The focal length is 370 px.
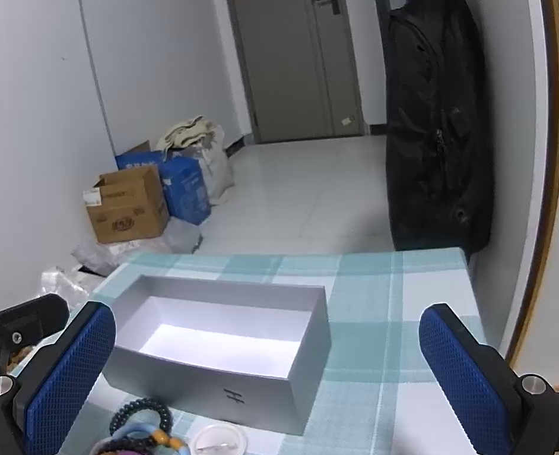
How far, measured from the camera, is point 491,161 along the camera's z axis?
47.6 centimetres

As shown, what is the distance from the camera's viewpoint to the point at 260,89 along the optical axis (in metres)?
2.559

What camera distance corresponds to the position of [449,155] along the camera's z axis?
1.504 feet

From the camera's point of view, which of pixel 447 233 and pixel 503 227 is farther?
pixel 447 233

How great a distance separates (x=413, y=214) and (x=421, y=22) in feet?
0.943

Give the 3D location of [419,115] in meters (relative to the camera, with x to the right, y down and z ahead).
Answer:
(0.191, -0.148, 0.455)

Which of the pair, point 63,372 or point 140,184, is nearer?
point 63,372

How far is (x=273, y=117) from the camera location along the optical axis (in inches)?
103.80

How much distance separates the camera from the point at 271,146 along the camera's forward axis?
2.637 metres

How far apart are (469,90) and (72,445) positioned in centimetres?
59.4

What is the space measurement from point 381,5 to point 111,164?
1.198m

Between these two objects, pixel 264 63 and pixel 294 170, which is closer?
pixel 294 170

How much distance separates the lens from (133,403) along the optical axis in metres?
0.259

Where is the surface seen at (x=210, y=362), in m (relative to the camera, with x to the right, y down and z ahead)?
(-0.060, 0.120, 0.307)

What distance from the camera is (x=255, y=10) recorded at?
2.261 metres

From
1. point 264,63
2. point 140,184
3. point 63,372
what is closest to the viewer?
point 63,372

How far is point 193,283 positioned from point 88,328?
239 mm

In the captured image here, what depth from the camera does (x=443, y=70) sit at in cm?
41.6

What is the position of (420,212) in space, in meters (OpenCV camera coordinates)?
(0.215, -0.020, 0.529)

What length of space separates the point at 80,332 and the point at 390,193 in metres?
0.566

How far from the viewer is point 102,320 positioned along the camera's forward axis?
0.094 metres

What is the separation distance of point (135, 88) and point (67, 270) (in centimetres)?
89.0

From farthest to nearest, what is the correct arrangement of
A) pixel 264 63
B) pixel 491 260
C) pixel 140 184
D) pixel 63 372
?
pixel 264 63, pixel 140 184, pixel 491 260, pixel 63 372
